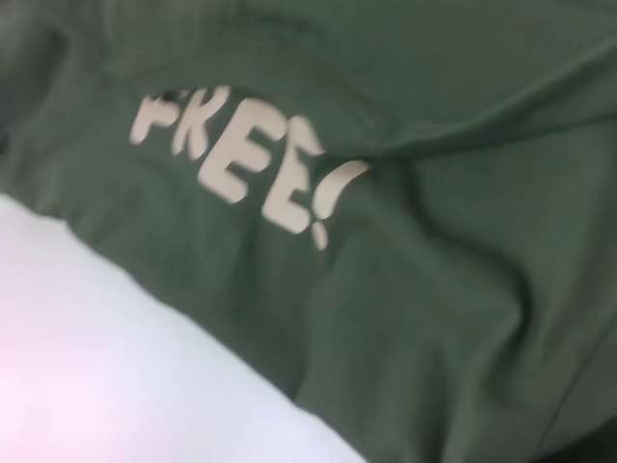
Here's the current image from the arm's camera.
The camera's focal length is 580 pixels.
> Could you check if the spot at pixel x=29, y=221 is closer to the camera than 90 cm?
yes
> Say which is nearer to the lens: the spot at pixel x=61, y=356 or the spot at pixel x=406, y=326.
spot at pixel x=406, y=326
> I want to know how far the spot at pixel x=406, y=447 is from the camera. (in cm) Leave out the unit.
23.1
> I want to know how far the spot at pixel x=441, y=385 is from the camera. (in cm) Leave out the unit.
22.9
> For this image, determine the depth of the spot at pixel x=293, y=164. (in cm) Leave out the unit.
28.6
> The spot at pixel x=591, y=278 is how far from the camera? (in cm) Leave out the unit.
20.9
